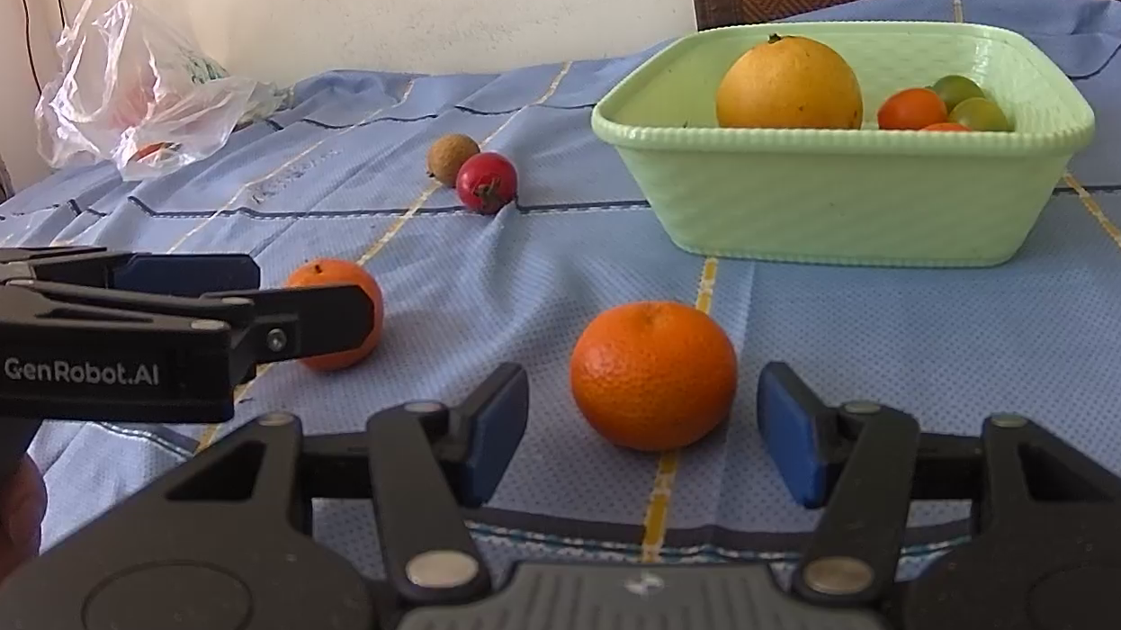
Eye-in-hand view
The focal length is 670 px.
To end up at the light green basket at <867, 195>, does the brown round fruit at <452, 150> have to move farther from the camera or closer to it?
closer

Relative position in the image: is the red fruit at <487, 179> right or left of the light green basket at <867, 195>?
left

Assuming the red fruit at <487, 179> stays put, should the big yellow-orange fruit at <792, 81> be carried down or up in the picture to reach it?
down

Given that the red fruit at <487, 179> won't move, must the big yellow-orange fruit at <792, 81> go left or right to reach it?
left

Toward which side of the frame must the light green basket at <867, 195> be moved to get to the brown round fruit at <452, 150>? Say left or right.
left

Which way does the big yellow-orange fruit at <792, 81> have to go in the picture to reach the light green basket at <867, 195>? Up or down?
down

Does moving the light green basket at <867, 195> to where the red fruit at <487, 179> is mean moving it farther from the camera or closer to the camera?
farther

